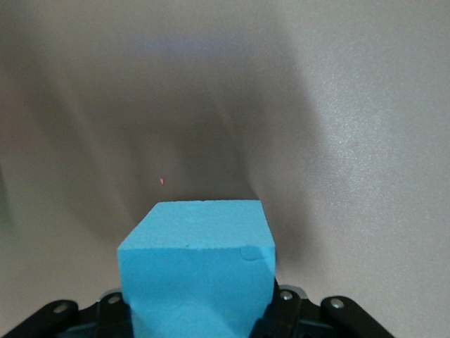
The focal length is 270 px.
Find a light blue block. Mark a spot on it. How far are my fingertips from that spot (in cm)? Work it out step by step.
Where the fingertips would meet: pixel (208, 269), depth ≈ 16.4 cm
Light blue block: pixel (197, 260), depth ≈ 10.0 cm
Ahead = object depth - fingertip depth = 10.0 - 16.4 = -6.4 cm
Right of the fingertips ≈ 0.0 cm
Down from the fingertips ≈ -2.7 cm
Straight-line distance = sqrt(ahead^2 + right^2 + down^2) = sqrt((-6.4)^2 + 0.0^2 + (-2.7)^2) = 6.9 cm
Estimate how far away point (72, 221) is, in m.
0.17
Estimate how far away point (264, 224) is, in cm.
11.9
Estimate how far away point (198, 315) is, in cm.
10.4
